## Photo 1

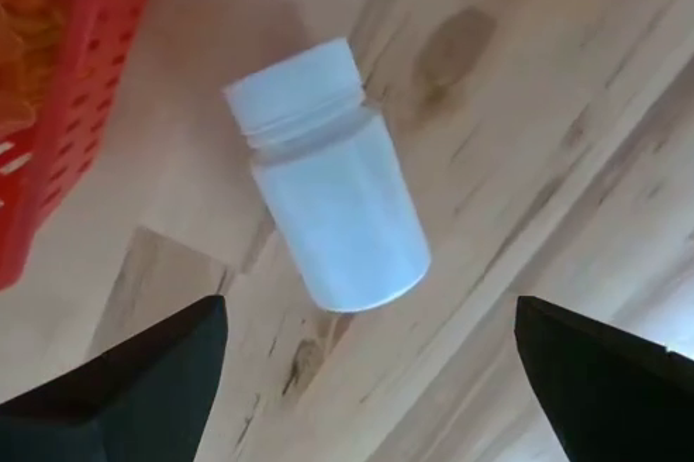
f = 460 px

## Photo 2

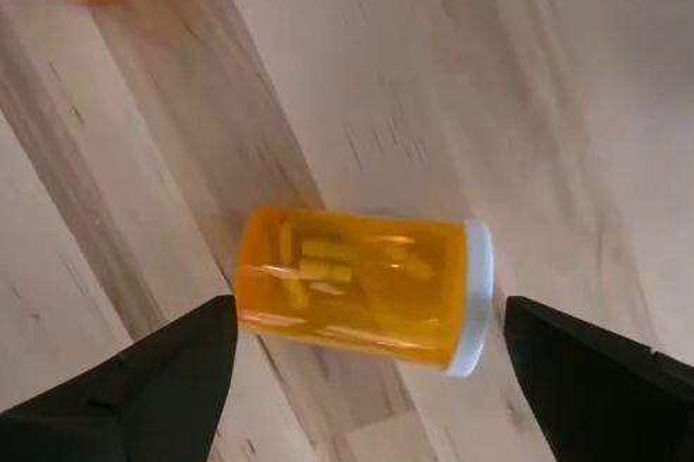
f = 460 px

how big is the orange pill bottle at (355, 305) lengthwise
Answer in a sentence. The span of the orange pill bottle at (355, 305) along its longest direction is 0.074 meters.
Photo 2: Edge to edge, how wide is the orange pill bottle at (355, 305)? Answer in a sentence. The true width of the orange pill bottle at (355, 305) is 0.039 meters.
